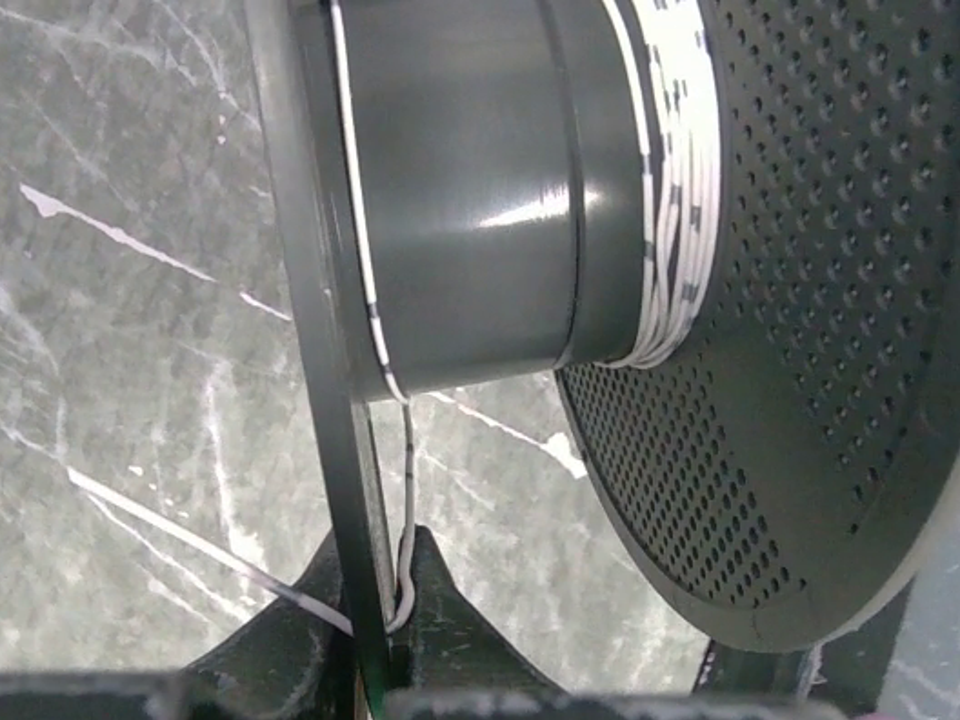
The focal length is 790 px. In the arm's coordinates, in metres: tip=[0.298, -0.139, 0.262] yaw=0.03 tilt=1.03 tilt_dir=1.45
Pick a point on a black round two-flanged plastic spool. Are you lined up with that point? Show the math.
Black round two-flanged plastic spool: at (779, 450)
Spot straight below the gripper: (294, 534)
Gap right in the image ≈ 0.055 m
Gap up in the image ≈ 0.013 m
Image right, in the arm's axes = (cos(yaw), sin(yaw)) = (cos(0.03), sin(0.03)) = (1.000, 0.030)
Image up, in the arm's axes = (-sin(yaw), cos(yaw)) = (-0.030, 1.000)
Move = gap right × image right + gap up × image up = 0.055 × (1.000, 0.030) + 0.013 × (-0.030, 1.000) = (0.055, 0.015) m
Target = tip + move = (0.298, -0.139) + (0.055, 0.015) = (0.353, -0.124) m
Distance to move = √(0.055² + 0.015²) = 0.057 m
Lined up (within 0.02 m)? 0.057 ≥ 0.02, so no
